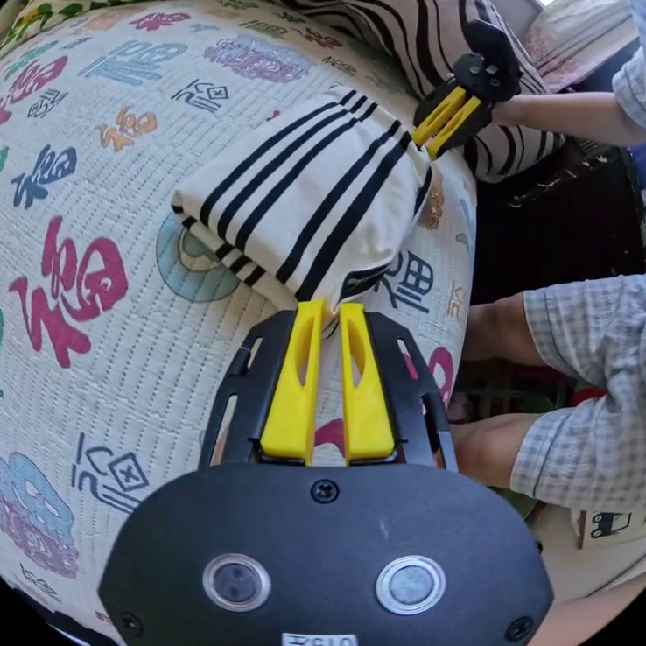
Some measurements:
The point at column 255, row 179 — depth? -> 15.6cm.
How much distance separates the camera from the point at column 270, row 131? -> 17.2cm.
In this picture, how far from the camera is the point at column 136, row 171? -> 15.6cm.
